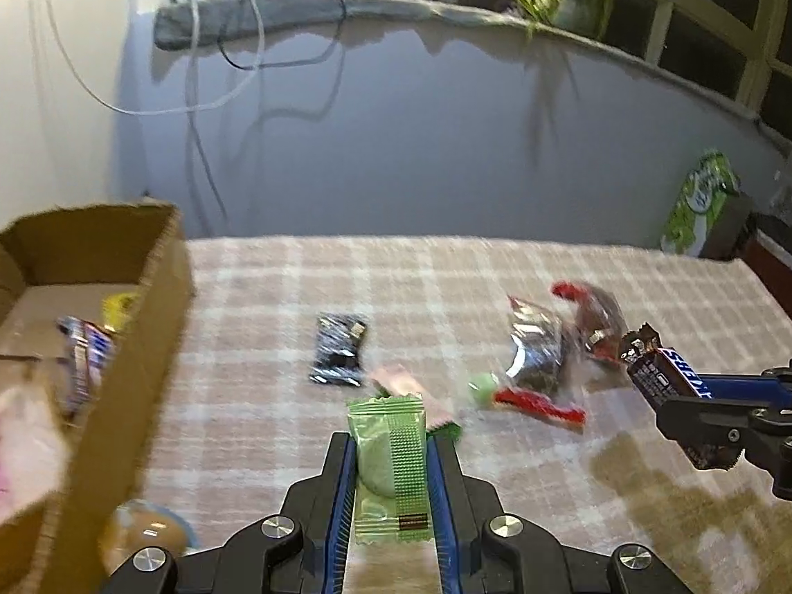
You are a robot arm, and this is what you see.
What's the camera depth reading for the green snack packet at pixel column 388, row 475?
=> 11.9 centimeters
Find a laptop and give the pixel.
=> I don't see the laptop anywhere in the frame.
Can I get the width of the black packet at pixel column 339, row 349?
=> 2.5 centimeters
Locate the cardboard box and estimate the distance from the camera (centimeters).
=> column 151, row 361, 19.2 centimeters
Locate a round wrapped snack with one point.
=> column 147, row 531
